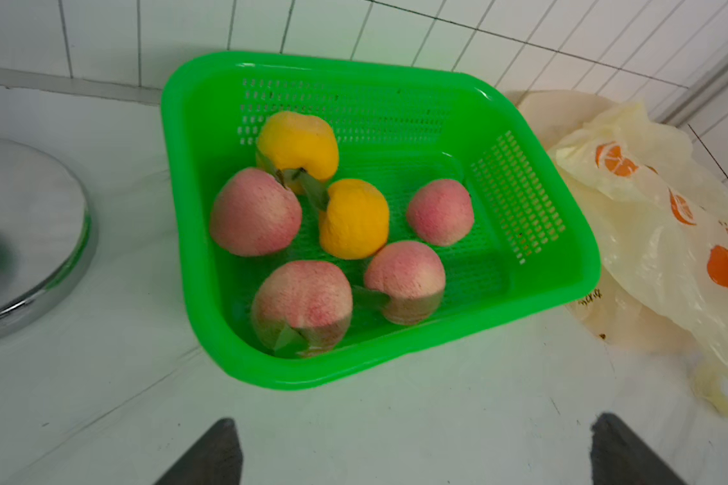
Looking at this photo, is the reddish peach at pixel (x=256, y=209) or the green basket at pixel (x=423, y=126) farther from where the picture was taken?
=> green basket
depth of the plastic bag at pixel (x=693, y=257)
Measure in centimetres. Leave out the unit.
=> 45.2
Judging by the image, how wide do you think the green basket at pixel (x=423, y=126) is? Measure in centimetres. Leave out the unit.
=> 26.2
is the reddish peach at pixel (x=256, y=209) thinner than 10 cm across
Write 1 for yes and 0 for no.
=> 1
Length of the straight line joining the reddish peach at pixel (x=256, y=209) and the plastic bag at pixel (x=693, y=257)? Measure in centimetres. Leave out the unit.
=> 43.5
